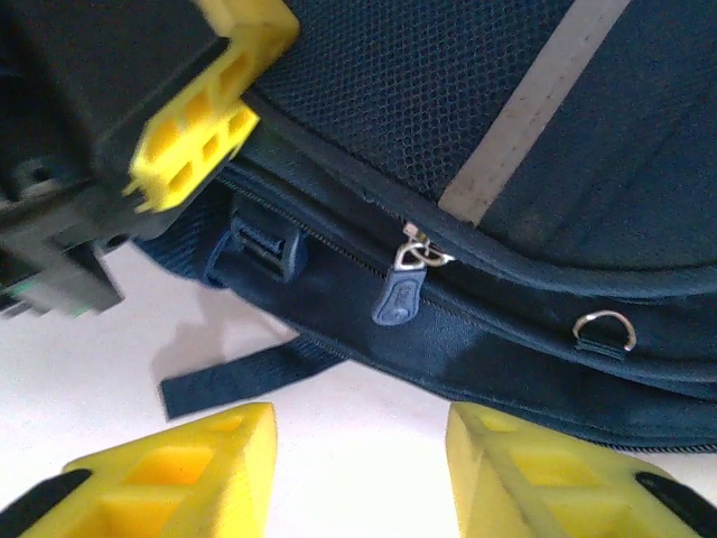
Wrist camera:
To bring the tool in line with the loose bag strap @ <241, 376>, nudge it left.
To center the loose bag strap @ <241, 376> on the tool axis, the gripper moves 6.9 cm left and 9.8 cm down.
